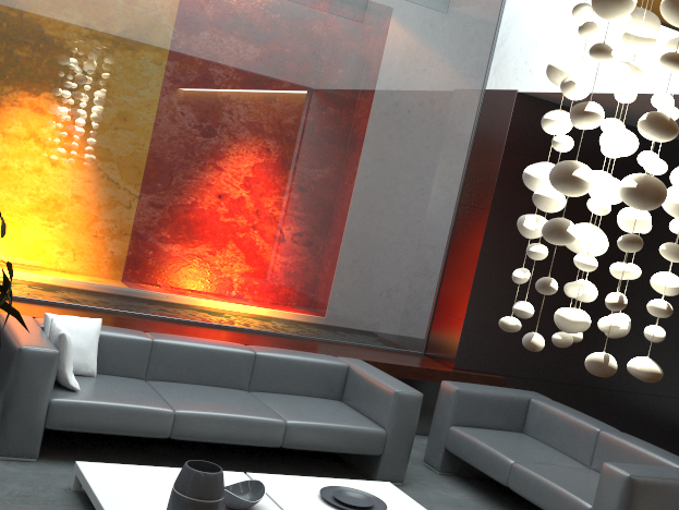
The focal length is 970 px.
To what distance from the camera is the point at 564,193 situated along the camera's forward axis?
127 inches

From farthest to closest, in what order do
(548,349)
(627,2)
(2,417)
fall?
1. (548,349)
2. (2,417)
3. (627,2)

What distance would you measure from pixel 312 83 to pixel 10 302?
6.61 metres

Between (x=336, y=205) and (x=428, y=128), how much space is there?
3.56 ft

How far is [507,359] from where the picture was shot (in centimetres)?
852

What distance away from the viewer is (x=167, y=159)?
289 inches

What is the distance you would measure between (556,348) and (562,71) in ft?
18.1

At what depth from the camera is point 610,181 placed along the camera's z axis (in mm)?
3503

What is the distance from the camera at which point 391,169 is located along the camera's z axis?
8237mm

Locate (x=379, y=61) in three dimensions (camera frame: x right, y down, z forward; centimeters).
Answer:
(33, -161, 802)

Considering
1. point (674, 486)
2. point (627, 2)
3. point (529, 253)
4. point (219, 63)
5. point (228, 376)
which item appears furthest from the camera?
point (219, 63)

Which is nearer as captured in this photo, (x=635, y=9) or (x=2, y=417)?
(x=635, y=9)

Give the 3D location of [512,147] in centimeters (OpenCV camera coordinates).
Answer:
(145, -90, 818)

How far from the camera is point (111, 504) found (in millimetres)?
4703

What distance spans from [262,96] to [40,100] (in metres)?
1.72

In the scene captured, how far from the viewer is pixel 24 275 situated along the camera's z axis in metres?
6.98

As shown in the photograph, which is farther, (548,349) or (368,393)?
(548,349)

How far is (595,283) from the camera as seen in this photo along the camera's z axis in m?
8.84

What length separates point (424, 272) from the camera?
8560 mm

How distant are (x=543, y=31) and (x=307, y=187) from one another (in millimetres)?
2315

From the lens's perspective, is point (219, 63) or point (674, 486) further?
point (219, 63)

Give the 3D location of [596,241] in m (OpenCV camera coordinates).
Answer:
(0.92, -0.05, 3.50)

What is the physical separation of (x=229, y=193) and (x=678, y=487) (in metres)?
3.87
